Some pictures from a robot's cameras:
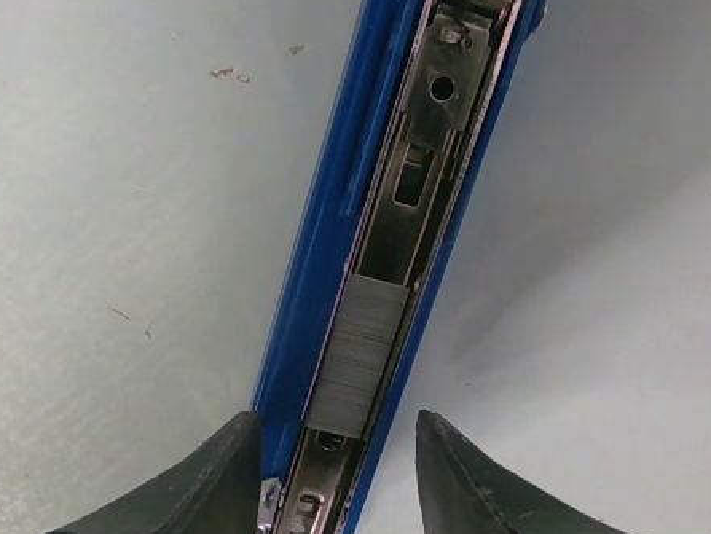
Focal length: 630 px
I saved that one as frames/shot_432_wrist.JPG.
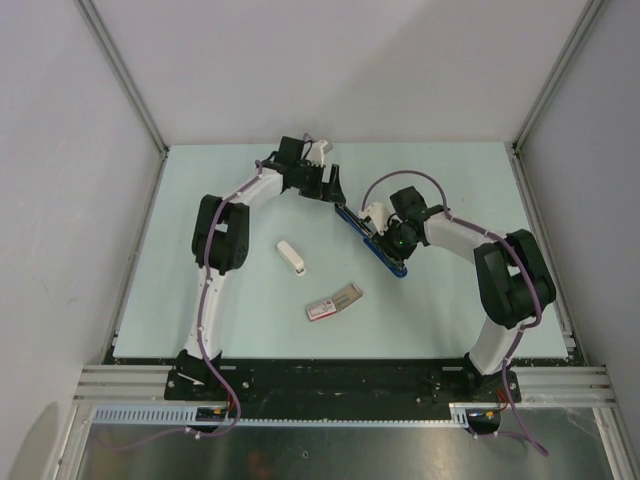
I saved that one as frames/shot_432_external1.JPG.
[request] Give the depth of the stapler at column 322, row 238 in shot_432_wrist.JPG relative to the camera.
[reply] The range from the camera to the stapler at column 322, row 238 in shot_432_wrist.JPG is 12.3 centimeters.
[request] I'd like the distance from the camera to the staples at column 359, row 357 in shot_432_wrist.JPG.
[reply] The distance between the lens and the staples at column 359, row 357 in shot_432_wrist.JPG is 13.0 centimeters.
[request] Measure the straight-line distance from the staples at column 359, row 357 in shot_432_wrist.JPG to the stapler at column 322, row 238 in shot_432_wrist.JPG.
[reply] The Euclidean distance from the staples at column 359, row 357 in shot_432_wrist.JPG to the stapler at column 322, row 238 in shot_432_wrist.JPG measures 2.6 centimeters.
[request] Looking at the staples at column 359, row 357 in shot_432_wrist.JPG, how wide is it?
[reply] To fit around the staples at column 359, row 357 in shot_432_wrist.JPG, the fingers should spread 1.2 centimeters.
